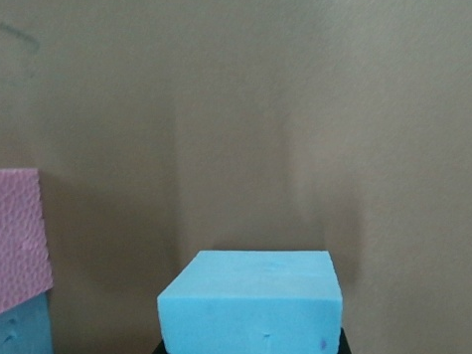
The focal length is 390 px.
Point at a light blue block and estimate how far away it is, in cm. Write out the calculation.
Location: (251, 318)
Opposite edges: (167, 350), (337, 350)
Span in pixels = 337 - 167 = 170 px
Physical span ≈ 5.8 cm
Distance from the camera = focal length × physical span / span in pixels = 390 × 5.8 / 170 = 13.3 cm
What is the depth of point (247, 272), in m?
0.150
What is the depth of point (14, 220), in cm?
16.9
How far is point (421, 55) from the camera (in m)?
0.168
